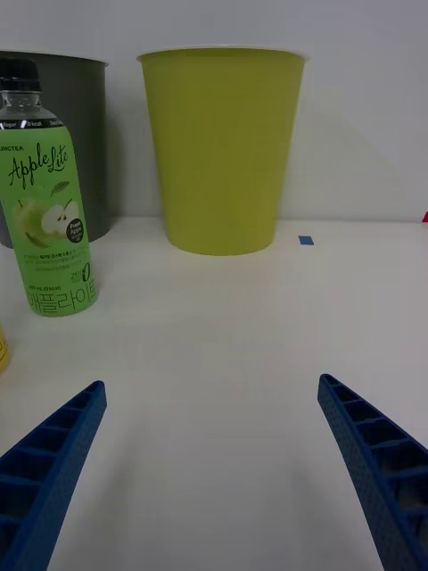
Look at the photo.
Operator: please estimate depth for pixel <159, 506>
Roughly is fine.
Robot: ~0.17 metres
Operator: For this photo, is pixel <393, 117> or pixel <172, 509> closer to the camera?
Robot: pixel <172, 509>
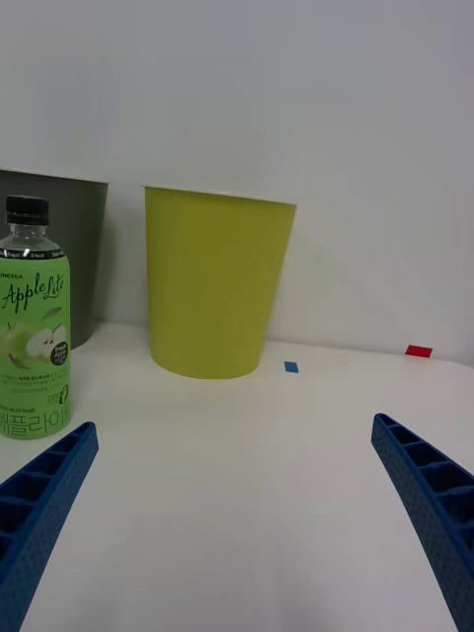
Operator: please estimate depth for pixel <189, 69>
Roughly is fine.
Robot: ~0.53 metres
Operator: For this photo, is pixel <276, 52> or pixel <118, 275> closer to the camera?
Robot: pixel <276, 52>
